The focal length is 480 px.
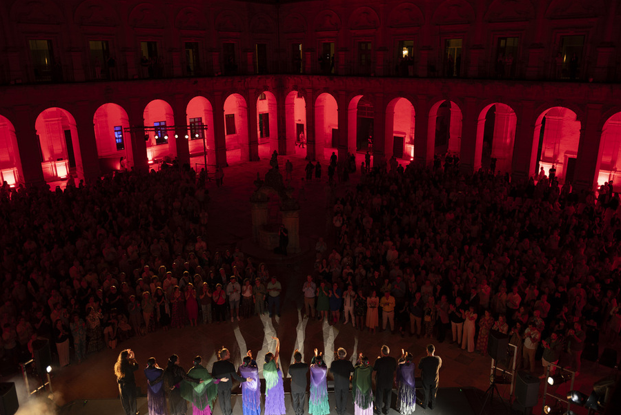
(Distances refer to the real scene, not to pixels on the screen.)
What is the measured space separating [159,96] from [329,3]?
11.0 m

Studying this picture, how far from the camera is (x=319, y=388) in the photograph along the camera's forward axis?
318 inches

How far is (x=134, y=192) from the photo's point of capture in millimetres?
18469

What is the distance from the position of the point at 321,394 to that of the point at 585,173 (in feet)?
57.7

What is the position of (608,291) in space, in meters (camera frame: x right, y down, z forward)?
(6.77, 1.91, 10.64)

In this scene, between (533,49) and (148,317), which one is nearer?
(148,317)

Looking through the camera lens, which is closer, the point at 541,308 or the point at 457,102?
the point at 541,308

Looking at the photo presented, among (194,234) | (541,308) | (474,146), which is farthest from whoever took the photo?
(474,146)

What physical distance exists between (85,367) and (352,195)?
36.4 feet

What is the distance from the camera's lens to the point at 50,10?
71.3 ft

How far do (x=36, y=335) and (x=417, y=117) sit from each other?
67.2 ft

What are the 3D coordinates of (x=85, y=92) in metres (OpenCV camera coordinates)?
(-10.86, -5.58, 23.24)

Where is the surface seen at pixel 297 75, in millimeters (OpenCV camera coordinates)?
(-832, -8192, 29532)

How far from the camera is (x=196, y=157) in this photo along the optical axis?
1225 inches

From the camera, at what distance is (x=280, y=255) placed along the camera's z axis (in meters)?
15.5

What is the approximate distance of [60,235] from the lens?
1432cm

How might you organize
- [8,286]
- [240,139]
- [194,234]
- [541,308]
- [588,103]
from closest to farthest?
[541,308]
[8,286]
[194,234]
[588,103]
[240,139]

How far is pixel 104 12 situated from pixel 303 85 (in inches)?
458

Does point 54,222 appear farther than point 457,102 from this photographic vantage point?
No

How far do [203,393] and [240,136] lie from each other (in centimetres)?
2388

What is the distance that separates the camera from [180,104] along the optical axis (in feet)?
87.3

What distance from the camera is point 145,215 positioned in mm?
16207

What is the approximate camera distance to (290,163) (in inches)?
1005
